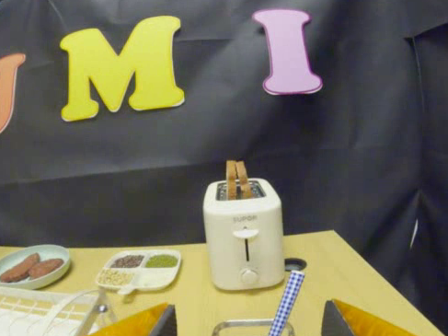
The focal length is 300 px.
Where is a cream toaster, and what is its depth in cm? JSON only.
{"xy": [243, 219], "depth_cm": 43.5}
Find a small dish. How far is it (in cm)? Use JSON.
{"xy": [51, 251], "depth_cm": 60.3}
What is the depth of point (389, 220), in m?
0.882
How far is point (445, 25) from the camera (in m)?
0.547
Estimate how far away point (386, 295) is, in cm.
41.5
